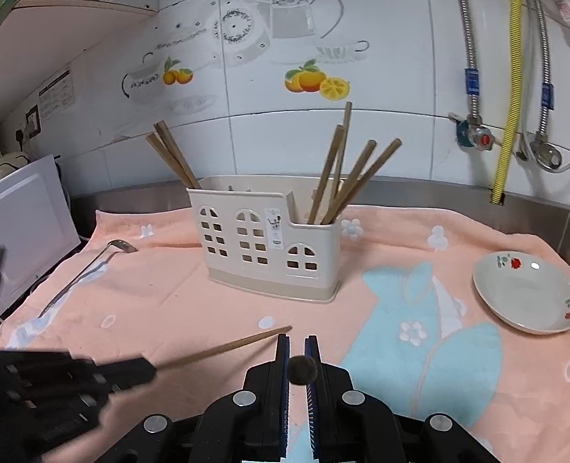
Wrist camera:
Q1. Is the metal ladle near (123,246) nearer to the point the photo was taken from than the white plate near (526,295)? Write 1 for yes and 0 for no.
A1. 0

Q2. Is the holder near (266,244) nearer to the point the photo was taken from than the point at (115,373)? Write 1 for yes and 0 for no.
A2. 0

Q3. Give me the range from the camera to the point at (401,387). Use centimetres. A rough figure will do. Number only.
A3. 23

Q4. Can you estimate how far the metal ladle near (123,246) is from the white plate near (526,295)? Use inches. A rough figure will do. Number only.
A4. 27

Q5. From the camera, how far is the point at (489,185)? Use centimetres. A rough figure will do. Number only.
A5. 39

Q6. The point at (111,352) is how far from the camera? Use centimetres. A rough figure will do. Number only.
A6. 29

